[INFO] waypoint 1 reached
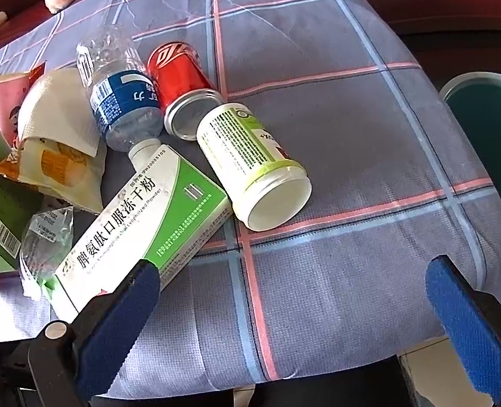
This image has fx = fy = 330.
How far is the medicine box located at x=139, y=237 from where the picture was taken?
0.220 metres
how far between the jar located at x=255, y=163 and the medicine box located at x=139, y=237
0.097 metres
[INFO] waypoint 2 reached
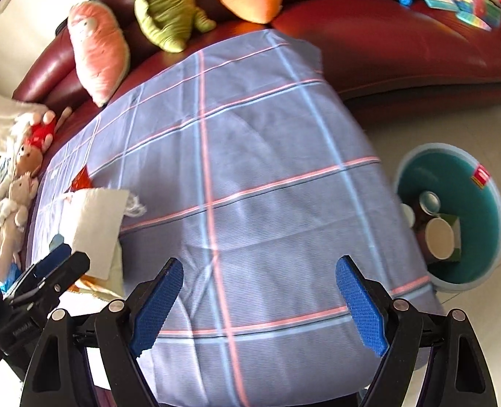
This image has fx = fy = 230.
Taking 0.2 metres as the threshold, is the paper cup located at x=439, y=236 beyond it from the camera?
yep
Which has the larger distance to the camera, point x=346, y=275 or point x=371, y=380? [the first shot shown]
point x=371, y=380
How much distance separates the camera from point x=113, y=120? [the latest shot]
0.464 metres
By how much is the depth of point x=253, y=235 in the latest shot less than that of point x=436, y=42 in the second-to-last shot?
0.359 metres
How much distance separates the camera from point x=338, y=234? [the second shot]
0.212 metres
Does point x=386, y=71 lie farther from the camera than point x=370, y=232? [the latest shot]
yep
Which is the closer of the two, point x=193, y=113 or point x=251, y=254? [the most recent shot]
point x=251, y=254
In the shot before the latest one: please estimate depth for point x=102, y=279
0.213 metres
